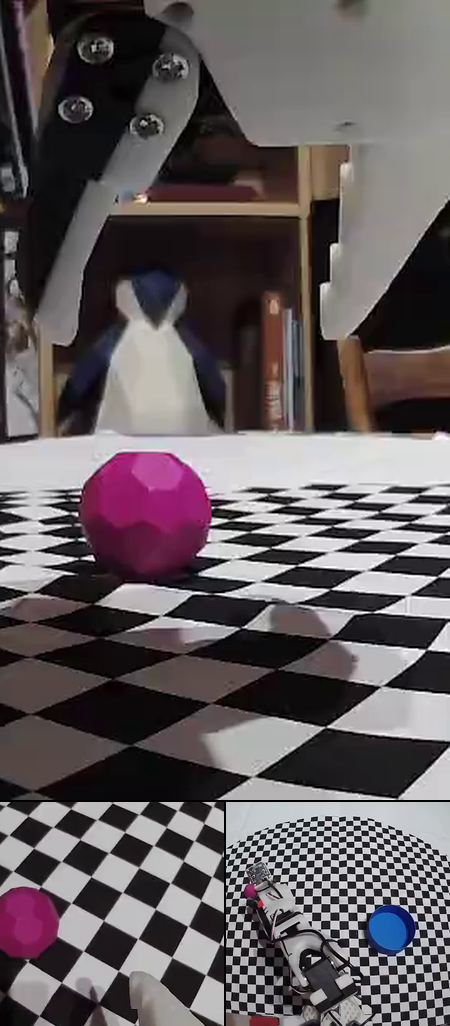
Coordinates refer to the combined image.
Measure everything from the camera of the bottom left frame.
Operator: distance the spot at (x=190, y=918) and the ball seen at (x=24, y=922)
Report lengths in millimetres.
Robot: roughly 90 millimetres
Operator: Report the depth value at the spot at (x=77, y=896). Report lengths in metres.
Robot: About 0.197 metres from the camera.
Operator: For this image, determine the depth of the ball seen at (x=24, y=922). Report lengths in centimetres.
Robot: The depth is 15.4 centimetres.
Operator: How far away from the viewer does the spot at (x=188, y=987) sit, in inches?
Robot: About 6.9 inches from the camera.
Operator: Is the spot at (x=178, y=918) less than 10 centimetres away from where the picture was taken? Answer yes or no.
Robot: no
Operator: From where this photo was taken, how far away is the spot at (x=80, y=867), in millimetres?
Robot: Somewhere near 206 millimetres.
